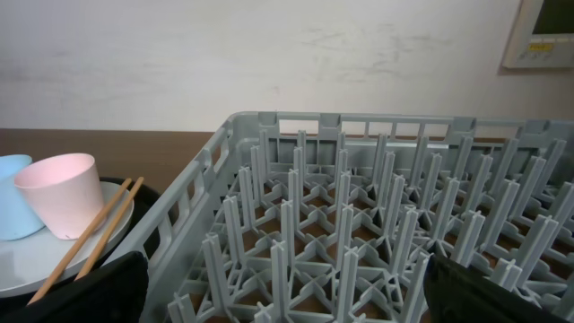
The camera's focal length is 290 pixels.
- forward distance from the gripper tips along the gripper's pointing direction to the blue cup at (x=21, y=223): 20.5 centimetres.
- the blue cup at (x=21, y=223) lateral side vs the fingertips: Left.
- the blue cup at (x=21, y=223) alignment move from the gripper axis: Left 31.3 centimetres; down 13.8 centimetres.
